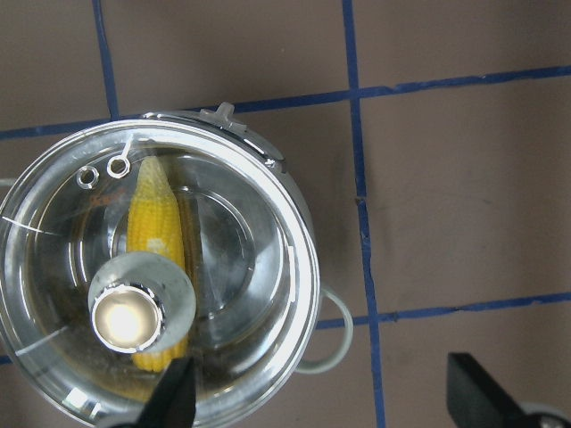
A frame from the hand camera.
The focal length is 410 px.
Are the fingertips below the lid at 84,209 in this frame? yes
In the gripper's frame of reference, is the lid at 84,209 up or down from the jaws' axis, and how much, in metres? 0.04 up
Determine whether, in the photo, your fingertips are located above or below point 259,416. above
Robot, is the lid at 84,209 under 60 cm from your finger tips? yes
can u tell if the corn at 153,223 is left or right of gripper left
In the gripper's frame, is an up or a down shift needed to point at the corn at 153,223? up
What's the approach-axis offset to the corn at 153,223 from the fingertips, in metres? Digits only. 0.19
